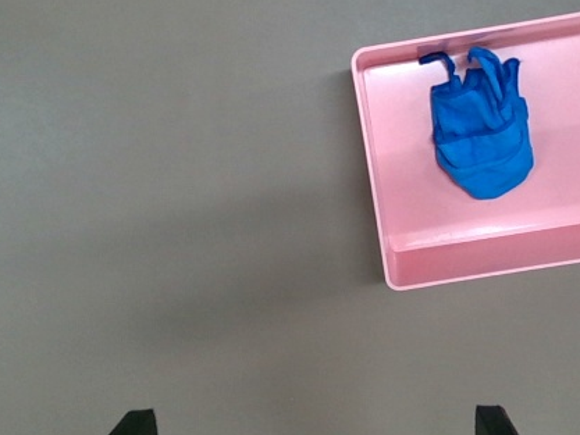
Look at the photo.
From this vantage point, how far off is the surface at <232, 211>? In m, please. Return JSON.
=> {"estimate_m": 0.645}
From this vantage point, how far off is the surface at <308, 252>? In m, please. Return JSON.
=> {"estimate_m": 0.645}
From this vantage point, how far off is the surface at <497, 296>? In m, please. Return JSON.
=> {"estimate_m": 0.628}
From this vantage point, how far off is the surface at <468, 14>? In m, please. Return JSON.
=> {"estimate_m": 0.561}
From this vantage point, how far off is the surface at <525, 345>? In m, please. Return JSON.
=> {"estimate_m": 0.637}
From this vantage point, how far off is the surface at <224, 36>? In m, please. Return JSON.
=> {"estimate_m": 0.600}
